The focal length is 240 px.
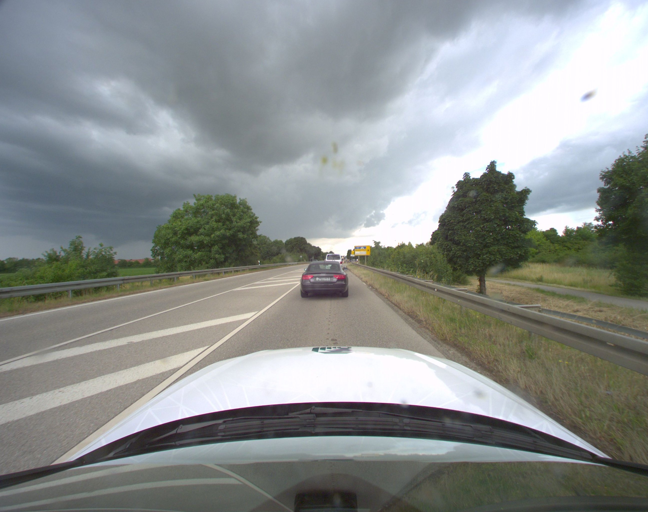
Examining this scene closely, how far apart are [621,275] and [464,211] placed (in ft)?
33.8

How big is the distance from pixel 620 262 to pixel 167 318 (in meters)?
24.8

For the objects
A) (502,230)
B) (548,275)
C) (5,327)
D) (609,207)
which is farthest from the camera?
(548,275)

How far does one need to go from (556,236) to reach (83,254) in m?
77.9

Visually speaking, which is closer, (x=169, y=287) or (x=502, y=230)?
(x=169, y=287)

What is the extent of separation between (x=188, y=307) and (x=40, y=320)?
10.9 feet

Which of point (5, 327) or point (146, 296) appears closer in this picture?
point (5, 327)

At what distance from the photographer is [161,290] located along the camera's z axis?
39.9 feet

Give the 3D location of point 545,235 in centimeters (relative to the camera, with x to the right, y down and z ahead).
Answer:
(4828, -422, 5400)

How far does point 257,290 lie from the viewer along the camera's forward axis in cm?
1165

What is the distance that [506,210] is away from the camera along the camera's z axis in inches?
551

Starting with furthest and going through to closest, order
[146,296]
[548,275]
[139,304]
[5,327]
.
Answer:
[548,275]
[146,296]
[139,304]
[5,327]

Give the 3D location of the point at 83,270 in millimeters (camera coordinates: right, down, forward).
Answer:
(-11059, 698, 10924)

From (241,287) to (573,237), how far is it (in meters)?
74.2

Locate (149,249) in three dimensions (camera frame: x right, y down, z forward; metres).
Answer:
(-20.39, -0.57, 27.68)

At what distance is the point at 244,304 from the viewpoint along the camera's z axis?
8084 mm

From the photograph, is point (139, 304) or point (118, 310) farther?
point (139, 304)

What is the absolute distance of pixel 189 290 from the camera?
1200cm

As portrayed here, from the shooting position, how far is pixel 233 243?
28.5 m

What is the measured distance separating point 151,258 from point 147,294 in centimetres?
2115

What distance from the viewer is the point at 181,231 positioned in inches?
1026

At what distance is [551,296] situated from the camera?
591 inches

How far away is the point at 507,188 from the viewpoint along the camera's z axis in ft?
47.5
